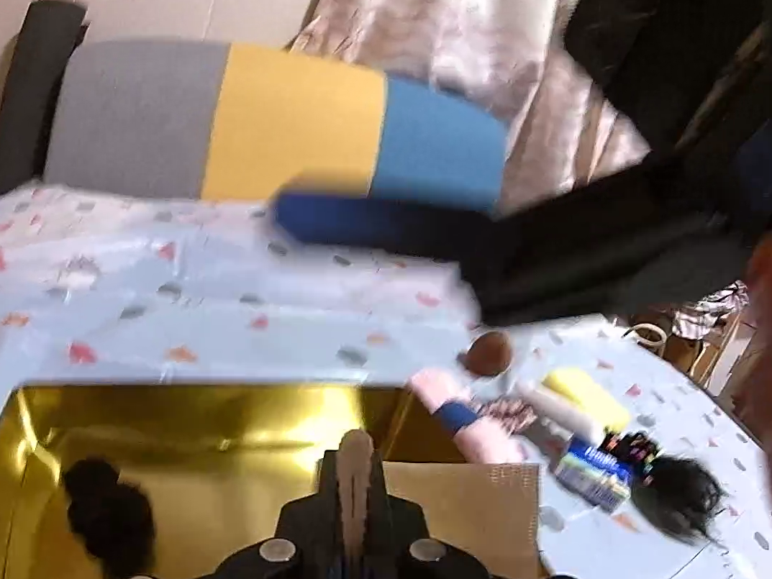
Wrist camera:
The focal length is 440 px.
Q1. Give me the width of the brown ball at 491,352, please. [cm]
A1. 6.1 cm

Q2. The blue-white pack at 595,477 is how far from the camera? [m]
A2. 0.334 m

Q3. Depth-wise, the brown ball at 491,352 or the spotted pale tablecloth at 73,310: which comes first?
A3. The spotted pale tablecloth

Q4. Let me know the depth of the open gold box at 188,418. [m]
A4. 0.274 m

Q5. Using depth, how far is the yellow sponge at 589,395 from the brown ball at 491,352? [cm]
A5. 13.1 cm

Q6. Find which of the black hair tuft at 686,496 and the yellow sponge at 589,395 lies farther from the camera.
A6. The yellow sponge

